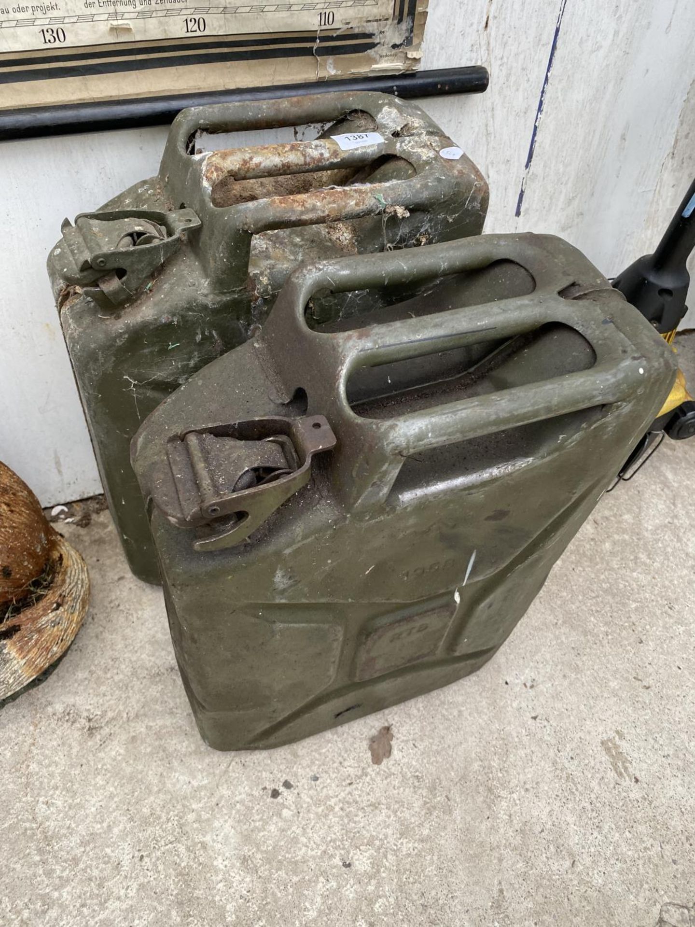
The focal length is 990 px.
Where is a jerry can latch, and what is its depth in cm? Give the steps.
Position in the image: (237, 475)
Edge pixels: (163, 512), (330, 427)
Apparent size = √((330 - 163)² + (512 - 427)²) = 187 px
Physical size ≈ 12.1 cm
Depth = focal length · physical size / apparent size = 990 · 12.1 / 187 = 64.1 cm
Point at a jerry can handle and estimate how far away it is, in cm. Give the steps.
Position in the image: (437, 338)
Edge pixels: (282, 377), (613, 327)
Apparent size = √((613 - 282)² + (377 - 327)²) = 335 px
Physical size ≈ 22.7 cm
Depth = focal length · physical size / apparent size = 990 · 22.7 / 335 = 67.1 cm
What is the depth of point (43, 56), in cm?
79.5
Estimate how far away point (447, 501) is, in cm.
69.3
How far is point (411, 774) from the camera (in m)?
0.928
